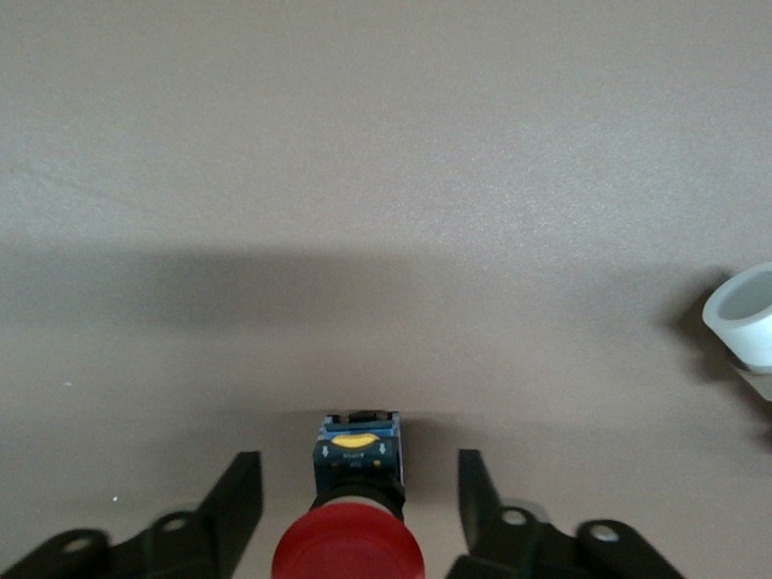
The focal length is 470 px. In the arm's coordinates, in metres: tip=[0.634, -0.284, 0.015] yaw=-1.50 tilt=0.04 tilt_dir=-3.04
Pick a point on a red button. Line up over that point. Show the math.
Red button: pixel (350, 553)
Where the gripper would land: (360, 471)
Offset right in the picture ≈ 0.000 m
Offset up in the picture ≈ 0.007 m (measured in the arm's xy plane; from this camera angle, the point appears below the landing spot)
Picture right, in the arm's axes = (cos(yaw), sin(yaw)) = (cos(-1.50), sin(-1.50)) = (0.071, -0.997)
Picture up, in the arm's axes = (-sin(yaw), cos(yaw)) = (0.997, 0.071)
Move = offset right × picture right + offset up × picture up = 0.000 × (0.071, -0.997) + 0.007 × (0.997, 0.071) = (0.007, 0.000) m
Target = tip + move = (0.634, -0.284) + (0.007, 0.000) = (0.641, -0.284) m
Length of the move = √(0.007² + 0.000²) = 0.007 m
Lined up already (within 0.02 m)? 0.007 < 0.02, so yes
